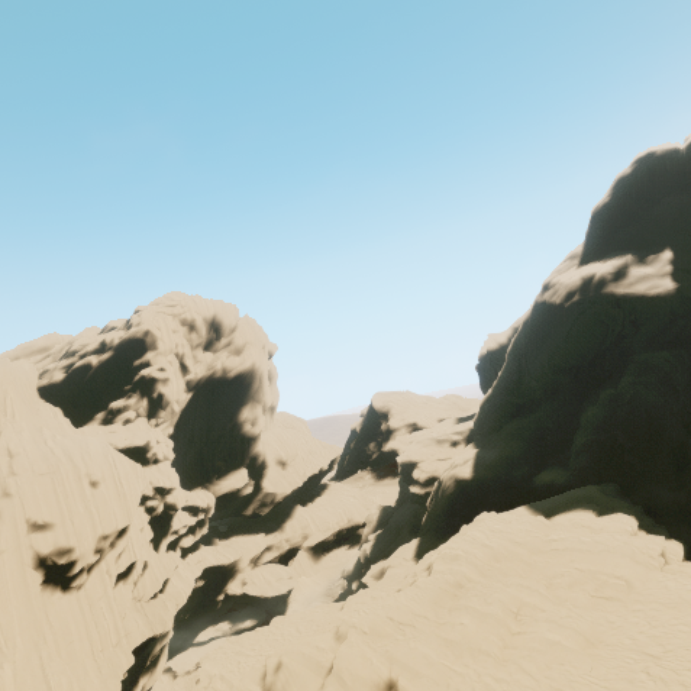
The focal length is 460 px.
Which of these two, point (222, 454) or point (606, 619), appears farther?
point (222, 454)

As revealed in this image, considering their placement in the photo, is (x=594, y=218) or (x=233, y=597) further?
(x=233, y=597)

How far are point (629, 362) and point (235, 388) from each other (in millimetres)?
51891

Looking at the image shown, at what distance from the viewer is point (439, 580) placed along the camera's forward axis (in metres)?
29.2

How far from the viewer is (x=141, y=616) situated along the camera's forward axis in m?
42.7

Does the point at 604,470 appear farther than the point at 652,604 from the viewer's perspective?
Yes

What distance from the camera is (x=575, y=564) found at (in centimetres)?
2789

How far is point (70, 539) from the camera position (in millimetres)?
38951

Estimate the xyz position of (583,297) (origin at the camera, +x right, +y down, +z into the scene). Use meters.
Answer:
(22.26, -4.38, 43.70)

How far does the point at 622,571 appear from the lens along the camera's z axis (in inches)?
1023

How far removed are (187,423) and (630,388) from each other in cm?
5462

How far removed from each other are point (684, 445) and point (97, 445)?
2068 inches

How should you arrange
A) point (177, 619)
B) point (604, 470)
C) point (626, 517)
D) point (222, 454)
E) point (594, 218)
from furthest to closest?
point (222, 454) → point (177, 619) → point (594, 218) → point (604, 470) → point (626, 517)

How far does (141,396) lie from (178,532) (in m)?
18.1

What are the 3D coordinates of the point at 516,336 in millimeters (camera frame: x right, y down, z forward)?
(19249, -860, 52440)

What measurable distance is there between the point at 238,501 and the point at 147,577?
104ft

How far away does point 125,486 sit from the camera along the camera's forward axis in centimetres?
4550

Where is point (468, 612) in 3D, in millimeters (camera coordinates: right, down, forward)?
(6915, 15071, 25905)

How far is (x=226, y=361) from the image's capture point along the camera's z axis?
225 ft

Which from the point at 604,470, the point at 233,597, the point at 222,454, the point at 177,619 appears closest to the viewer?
the point at 604,470

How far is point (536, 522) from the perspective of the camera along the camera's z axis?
32.6 m

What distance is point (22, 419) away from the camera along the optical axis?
48474mm

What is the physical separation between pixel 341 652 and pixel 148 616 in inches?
1098
